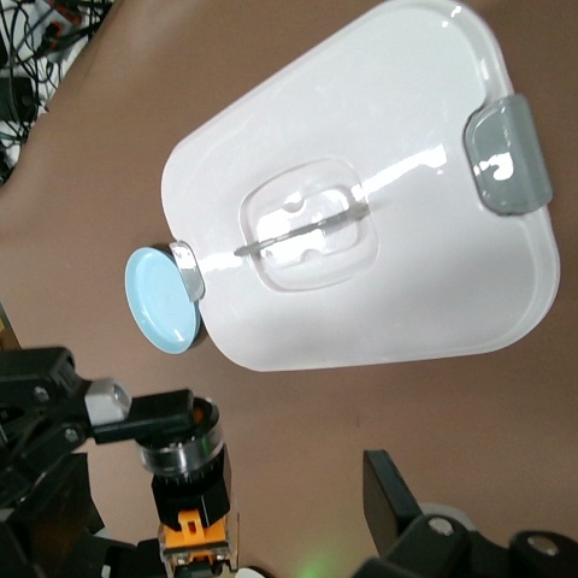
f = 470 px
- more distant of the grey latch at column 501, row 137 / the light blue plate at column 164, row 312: light blue plate
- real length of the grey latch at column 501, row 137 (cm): 6.5
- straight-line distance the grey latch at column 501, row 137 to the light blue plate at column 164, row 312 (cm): 61.8
